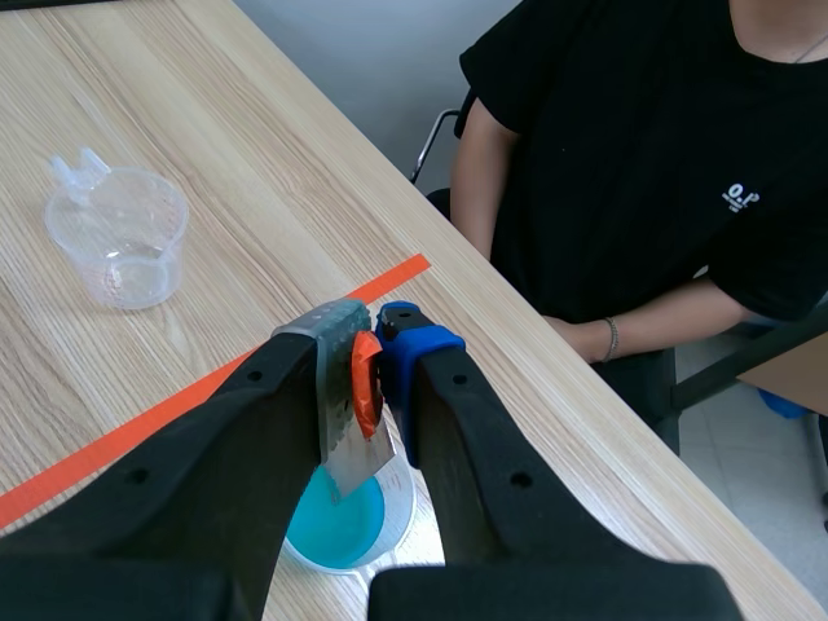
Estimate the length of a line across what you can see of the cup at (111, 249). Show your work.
True size ~ 11.0 cm
Opposite edges: (106, 304), (121, 167)
Size in the image = sqrt((121 - 106)**2 + (304 - 167)**2) = 138 px
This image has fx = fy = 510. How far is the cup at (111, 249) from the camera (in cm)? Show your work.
Depth = focal length * true size / size in the image = 510 * 11.0 / 138 = 40.7 cm
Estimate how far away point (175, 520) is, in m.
0.061
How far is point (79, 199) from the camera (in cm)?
38.8
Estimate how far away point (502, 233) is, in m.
0.753
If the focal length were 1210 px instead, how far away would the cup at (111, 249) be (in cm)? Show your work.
Depth = focal length * true size / size in the image = 1210 * 11.0 / 138 = 96.4 cm
